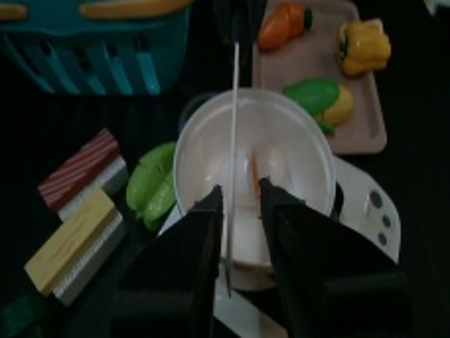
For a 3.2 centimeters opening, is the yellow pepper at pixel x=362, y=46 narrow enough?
no
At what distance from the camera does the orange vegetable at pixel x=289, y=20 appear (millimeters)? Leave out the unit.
393
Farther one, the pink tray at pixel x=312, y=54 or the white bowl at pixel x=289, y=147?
pink tray
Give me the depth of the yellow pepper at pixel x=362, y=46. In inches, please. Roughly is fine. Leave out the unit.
14
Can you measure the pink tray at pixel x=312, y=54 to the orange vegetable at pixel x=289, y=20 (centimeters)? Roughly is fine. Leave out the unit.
5
